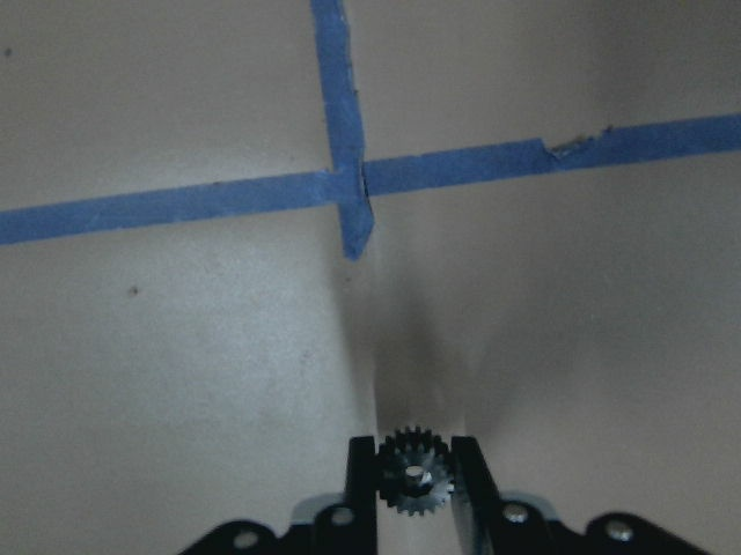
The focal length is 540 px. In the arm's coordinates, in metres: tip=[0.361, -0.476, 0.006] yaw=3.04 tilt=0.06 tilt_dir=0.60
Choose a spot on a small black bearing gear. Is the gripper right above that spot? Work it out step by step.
Small black bearing gear: pixel (415, 473)
Spot straight below the gripper: (412, 471)
Error right in the image ≈ 0.000 m
Error up in the image ≈ 0.008 m
Image right, in the arm's axes = (cos(yaw), sin(yaw)) = (cos(3.04), sin(3.04)) = (-0.995, 0.101)
Image up, in the arm's axes = (-sin(yaw), cos(yaw)) = (-0.101, -0.995)
Move = error right × image right + error up × image up = 0.000 × (-0.995, 0.101) + 0.008 × (-0.101, -0.995) = (-0.001, -0.008) m
Target = tip + move = (0.361, -0.476) + (-0.001, -0.008) = (0.360, -0.484) m
Distance to move = √((-0.001)² + (-0.008)²) = 0.008 m
Lined up (within 0.02 m)? 0.008 < 0.02, so yes
